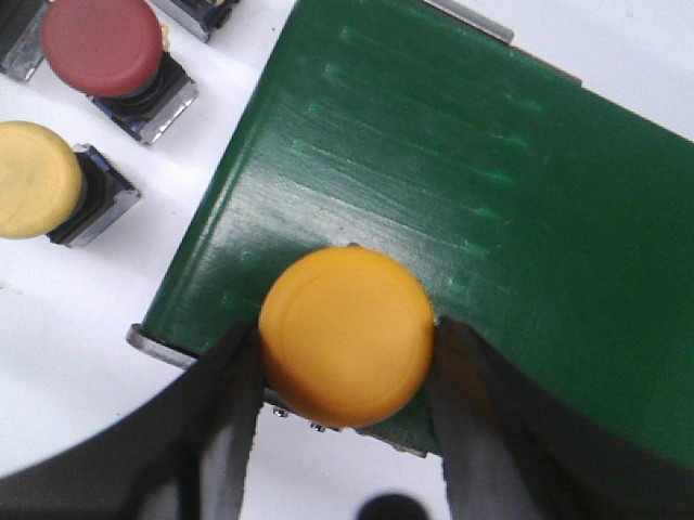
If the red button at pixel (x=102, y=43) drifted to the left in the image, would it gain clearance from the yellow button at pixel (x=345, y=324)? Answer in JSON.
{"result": "yes"}
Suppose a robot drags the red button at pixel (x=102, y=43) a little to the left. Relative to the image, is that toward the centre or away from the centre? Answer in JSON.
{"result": "away from the centre"}
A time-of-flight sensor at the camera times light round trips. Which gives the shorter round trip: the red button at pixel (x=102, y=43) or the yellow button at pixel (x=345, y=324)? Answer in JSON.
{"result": "the yellow button"}
